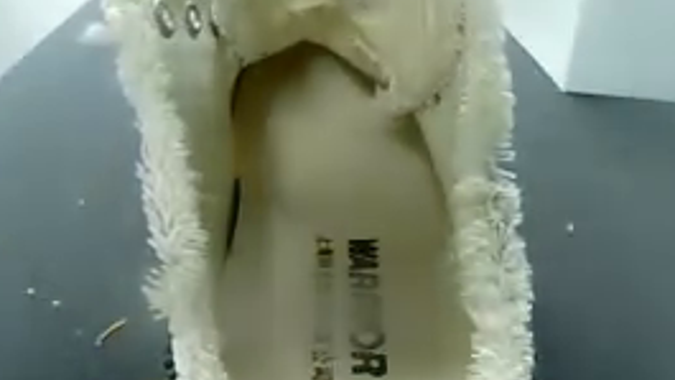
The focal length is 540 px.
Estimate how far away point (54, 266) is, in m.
0.17
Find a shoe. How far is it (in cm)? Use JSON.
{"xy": [317, 85], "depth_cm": 15.3}
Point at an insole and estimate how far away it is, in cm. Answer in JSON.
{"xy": [340, 309], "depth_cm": 13.2}
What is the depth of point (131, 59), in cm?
10.2
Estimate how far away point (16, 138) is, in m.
0.24
